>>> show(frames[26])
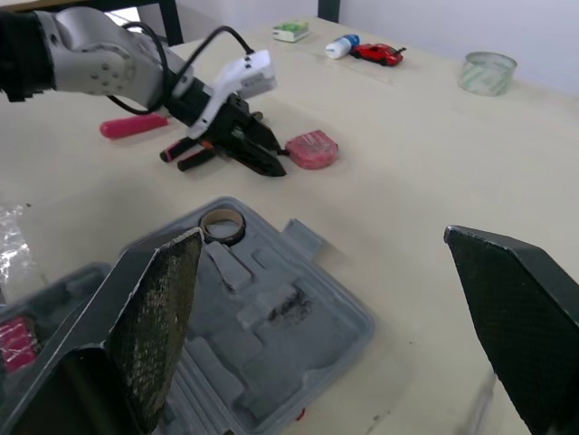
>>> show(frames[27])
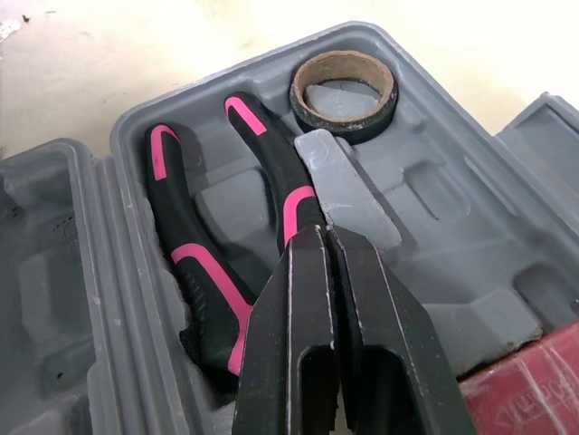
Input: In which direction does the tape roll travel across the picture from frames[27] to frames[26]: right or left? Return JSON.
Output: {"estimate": "left"}
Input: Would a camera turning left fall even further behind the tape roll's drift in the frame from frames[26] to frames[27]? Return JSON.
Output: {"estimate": "yes"}
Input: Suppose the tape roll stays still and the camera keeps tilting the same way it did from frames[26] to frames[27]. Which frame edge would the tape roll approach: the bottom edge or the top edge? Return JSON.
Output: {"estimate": "the top edge"}
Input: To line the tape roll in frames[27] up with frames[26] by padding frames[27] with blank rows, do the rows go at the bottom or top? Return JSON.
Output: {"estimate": "top"}
